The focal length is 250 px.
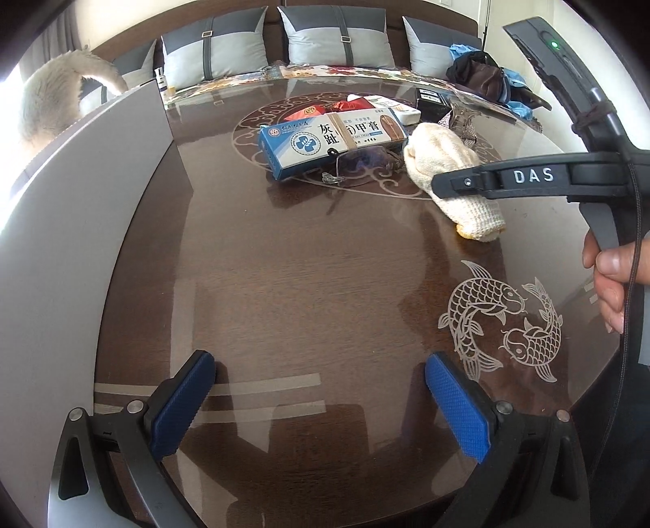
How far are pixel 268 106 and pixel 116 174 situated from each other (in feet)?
0.867

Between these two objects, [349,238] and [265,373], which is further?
[349,238]

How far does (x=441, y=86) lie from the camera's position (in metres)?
0.806

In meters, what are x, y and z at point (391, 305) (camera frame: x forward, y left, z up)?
(0.131, -0.039, -0.013)

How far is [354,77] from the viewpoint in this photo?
458 millimetres

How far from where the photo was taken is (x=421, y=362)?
11.3cm

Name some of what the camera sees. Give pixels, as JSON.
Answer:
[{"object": "cushioned sofa", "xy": [325, 41]}, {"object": "tall grey carton wall", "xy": [81, 211]}]

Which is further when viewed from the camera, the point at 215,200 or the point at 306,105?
the point at 306,105

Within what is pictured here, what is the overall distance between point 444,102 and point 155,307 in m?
0.429

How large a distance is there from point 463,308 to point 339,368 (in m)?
0.081

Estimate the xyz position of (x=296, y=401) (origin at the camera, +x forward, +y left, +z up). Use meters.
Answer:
(0.104, 0.010, -0.054)

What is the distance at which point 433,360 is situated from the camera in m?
0.102

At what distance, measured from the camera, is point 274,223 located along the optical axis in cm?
16.5

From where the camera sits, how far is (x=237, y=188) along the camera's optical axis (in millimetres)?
189

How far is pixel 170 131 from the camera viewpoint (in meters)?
0.254

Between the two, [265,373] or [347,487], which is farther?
[265,373]

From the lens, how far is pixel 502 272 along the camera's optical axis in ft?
0.467

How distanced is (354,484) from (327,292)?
9.9cm
